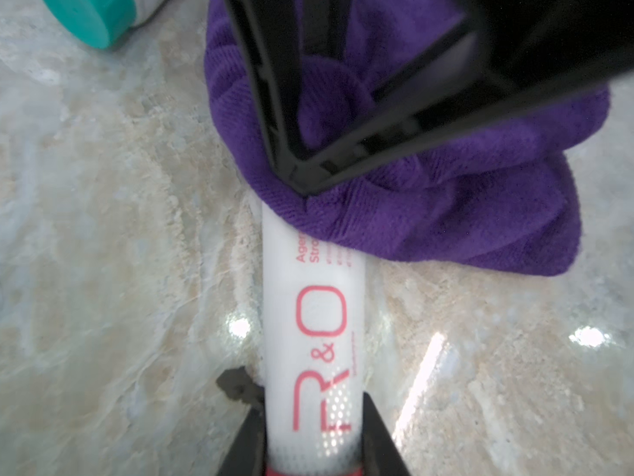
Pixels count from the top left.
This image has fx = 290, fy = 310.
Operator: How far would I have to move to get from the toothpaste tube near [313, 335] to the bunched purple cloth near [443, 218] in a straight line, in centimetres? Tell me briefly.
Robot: About 6.1 centimeters, straight-line.
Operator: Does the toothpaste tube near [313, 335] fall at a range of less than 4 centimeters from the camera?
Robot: no
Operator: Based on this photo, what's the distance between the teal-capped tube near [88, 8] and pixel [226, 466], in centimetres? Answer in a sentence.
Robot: I'd say 15.3 centimeters.
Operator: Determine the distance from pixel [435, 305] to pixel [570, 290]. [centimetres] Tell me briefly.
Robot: Looks like 6.2 centimeters.
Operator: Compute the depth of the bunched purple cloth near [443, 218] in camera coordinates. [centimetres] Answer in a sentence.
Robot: It's roughly 10.4 centimeters from the lens.
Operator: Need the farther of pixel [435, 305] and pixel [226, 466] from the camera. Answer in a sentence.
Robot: Pixel [435, 305] is farther.
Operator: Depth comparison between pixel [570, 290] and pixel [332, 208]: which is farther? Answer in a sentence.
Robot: Pixel [570, 290] lies farther out.
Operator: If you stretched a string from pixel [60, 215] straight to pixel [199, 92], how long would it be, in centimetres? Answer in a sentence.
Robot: It's about 7.2 centimeters.
